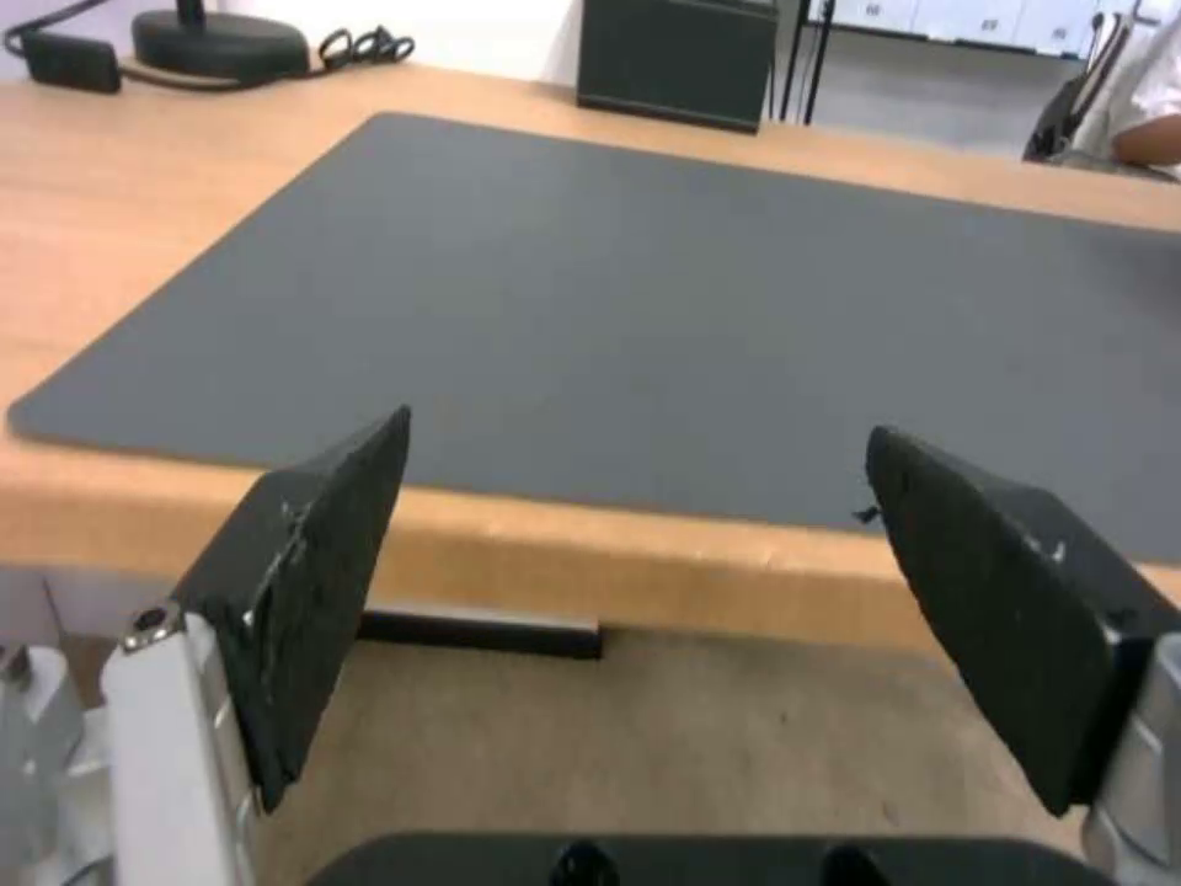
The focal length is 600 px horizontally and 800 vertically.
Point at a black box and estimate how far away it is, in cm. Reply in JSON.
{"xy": [678, 59], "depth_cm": 63.0}
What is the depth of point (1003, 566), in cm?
9.1
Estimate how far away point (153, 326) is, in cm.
23.8
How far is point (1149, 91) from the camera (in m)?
1.625
